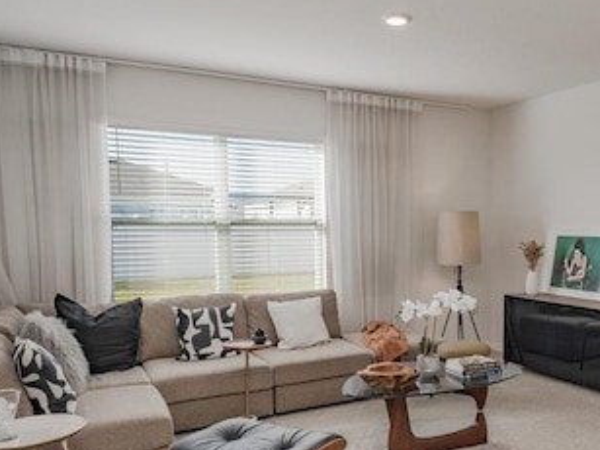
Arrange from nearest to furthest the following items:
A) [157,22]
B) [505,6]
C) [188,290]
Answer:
1. [505,6]
2. [157,22]
3. [188,290]

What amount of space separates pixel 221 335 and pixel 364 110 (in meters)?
2.33

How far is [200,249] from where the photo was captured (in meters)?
5.27

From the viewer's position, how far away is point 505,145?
19.8 feet

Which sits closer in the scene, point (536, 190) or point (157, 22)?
point (157, 22)

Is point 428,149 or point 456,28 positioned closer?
point 456,28

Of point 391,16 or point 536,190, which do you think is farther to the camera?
point 536,190

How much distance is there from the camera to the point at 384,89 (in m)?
5.49

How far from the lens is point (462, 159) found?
612 cm

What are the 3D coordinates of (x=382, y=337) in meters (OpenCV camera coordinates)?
(0.62, 0.84, 4.66)

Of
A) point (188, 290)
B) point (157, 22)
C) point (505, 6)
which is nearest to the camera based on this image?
point (505, 6)

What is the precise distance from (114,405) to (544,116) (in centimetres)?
424

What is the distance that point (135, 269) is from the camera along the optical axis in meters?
5.08

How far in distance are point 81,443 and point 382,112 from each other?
12.2 ft

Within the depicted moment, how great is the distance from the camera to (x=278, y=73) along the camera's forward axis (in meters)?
5.12

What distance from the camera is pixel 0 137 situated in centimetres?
467

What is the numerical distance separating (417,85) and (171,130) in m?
1.97

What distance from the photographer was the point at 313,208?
563 centimetres

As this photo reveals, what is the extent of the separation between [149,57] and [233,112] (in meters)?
0.75

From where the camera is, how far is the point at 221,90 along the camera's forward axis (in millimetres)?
5301

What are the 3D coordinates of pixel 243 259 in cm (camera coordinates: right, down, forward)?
(-44, 29, 540)

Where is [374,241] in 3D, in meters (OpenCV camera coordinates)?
(0.67, 0.15, 5.62)

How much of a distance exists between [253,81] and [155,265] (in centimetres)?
165
